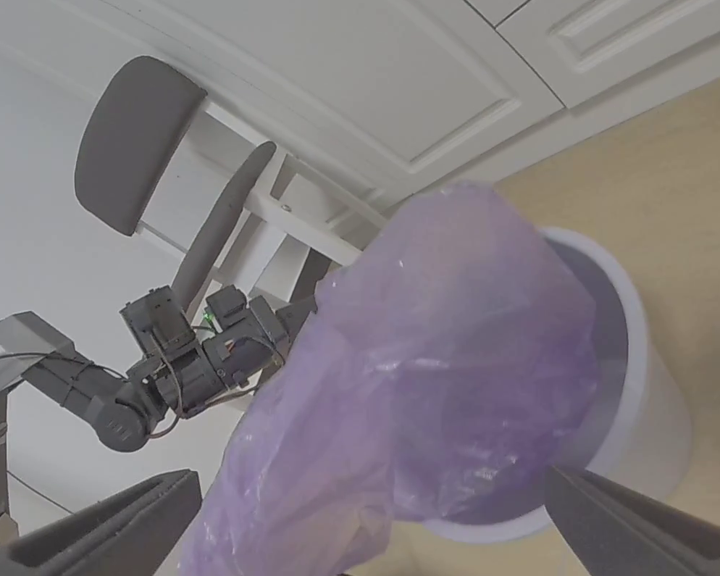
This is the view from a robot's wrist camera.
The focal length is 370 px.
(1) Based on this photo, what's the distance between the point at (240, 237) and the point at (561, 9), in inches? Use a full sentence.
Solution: Going straight from the point at (240, 237) to the point at (561, 9) covers 20.9 inches.
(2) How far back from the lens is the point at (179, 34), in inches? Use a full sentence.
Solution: Measured from the camera, the point at (179, 34) is 23.5 inches away.
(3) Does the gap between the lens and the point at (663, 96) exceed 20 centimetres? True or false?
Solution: True.
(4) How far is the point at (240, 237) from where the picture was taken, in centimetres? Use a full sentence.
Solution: From the lens, the point at (240, 237) is about 48.5 centimetres away.
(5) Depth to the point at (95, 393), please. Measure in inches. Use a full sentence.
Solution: In camera coordinates, the point at (95, 393) has a depth of 12.4 inches.
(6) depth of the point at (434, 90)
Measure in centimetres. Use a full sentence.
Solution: Seen from the camera, the point at (434, 90) lies at a depth of 58.8 centimetres.
